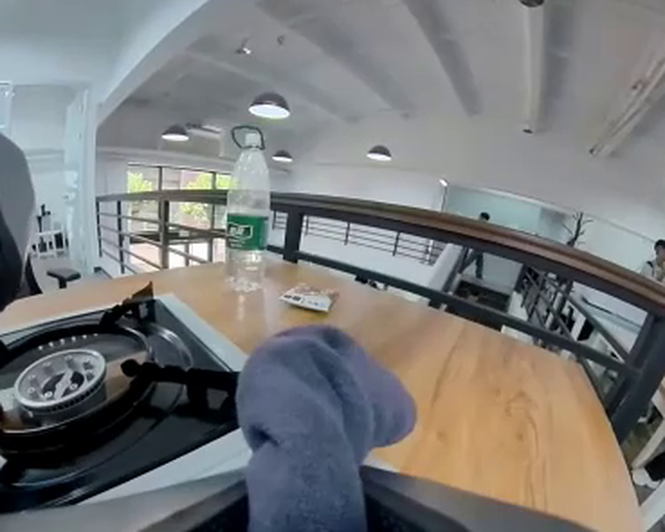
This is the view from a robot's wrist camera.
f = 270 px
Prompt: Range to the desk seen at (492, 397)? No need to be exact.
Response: 32 cm.

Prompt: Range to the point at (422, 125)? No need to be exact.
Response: 566 cm.

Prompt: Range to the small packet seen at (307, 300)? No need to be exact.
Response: 52 cm.

